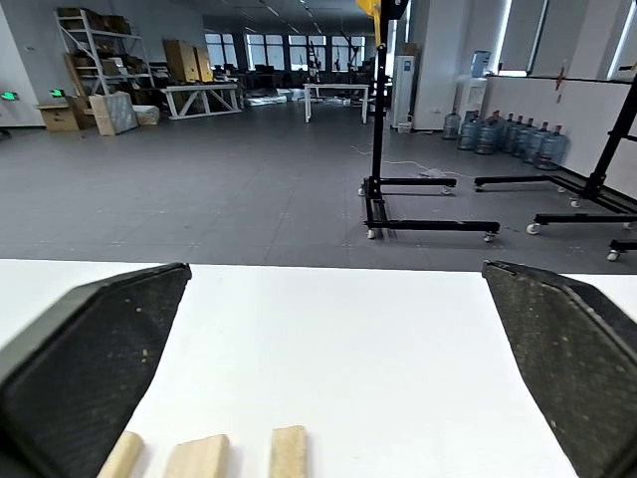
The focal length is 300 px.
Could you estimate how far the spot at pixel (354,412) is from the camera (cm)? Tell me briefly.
Estimated at 25.0 cm.
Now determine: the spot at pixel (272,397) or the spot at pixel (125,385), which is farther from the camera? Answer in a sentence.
The spot at pixel (272,397) is farther.
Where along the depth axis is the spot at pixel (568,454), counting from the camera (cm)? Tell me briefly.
Depth: 6.5 cm.
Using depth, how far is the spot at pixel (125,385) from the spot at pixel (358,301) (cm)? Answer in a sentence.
I get 30.6 cm.
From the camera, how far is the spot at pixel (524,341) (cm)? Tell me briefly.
Maybe 7.8 cm.
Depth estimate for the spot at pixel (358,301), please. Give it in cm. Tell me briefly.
Estimated at 36.5 cm.
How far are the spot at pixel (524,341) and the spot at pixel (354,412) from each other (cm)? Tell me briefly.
~20.5 cm
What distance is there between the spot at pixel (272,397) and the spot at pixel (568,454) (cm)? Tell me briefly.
23.6 cm or so.
